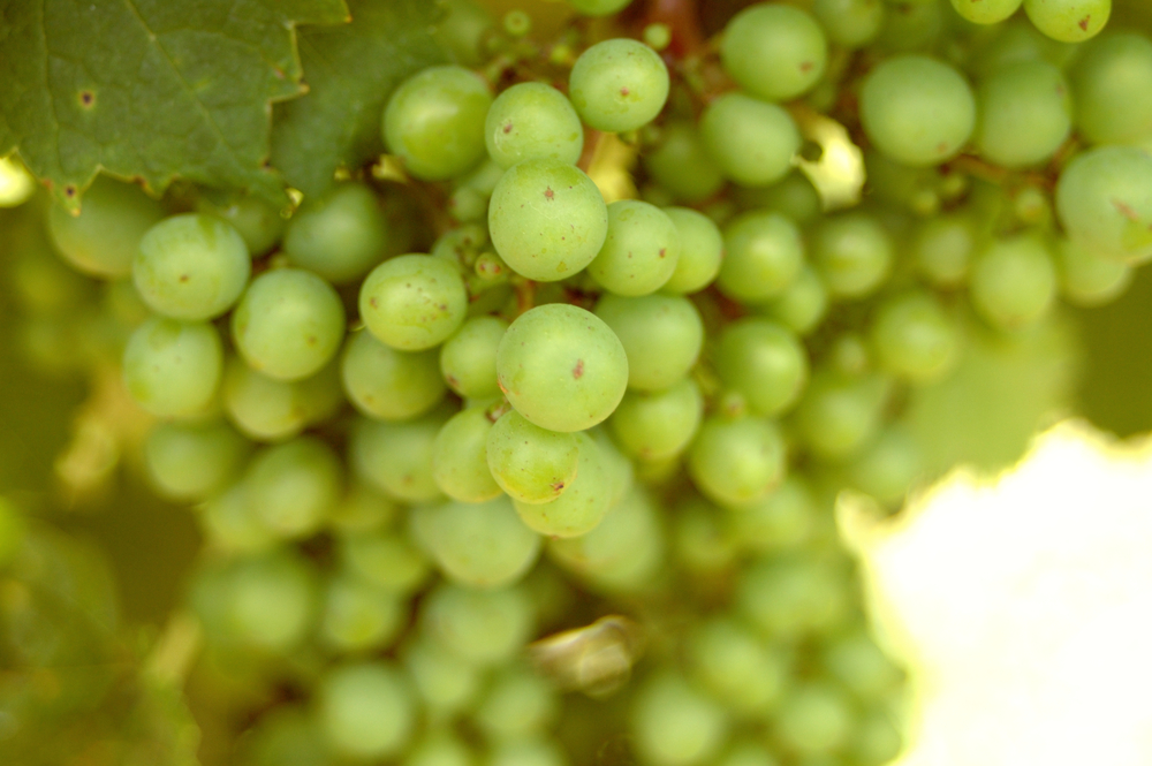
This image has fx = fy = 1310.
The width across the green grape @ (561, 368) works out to 13 mm.
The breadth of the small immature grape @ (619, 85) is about 12 mm.
